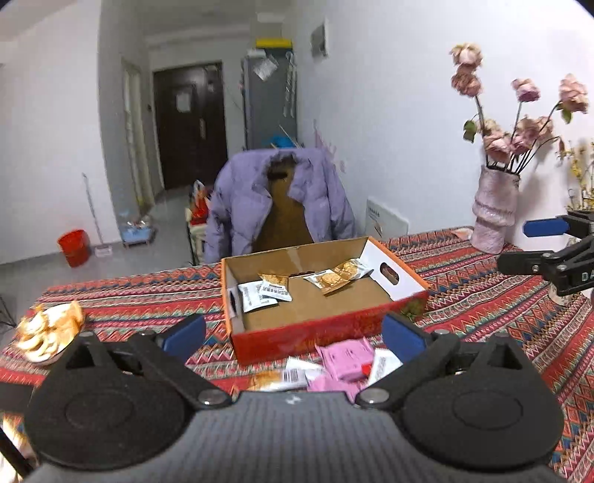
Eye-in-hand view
- camera range to the surface at (142, 433): 40 millimetres.
- the surface at (346, 124) depth value: 1714 millimetres.
- dist the surface at (483, 257) to the surface at (386, 26): 1207 millimetres.
- distance from camera to the surface at (238, 44): 3531 millimetres.
- 3D dist the surface at (142, 433) to the surface at (346, 124): 1920 millimetres.
- the surface at (386, 26) behind the surface at (106, 438) (depth): 977 millimetres.
- 3D distance between the surface at (343, 177) and the surface at (238, 44): 3459 millimetres.
